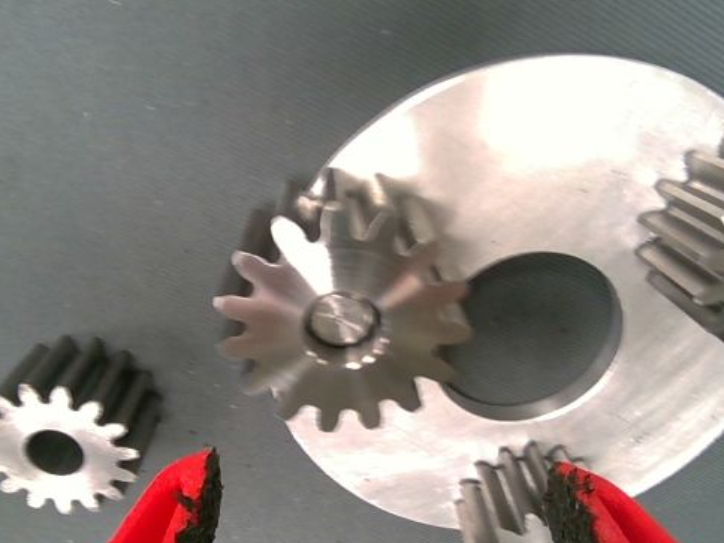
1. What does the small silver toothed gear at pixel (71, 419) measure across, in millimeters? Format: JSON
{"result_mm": 42}
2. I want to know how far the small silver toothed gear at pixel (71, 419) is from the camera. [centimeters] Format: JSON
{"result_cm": 14.6}
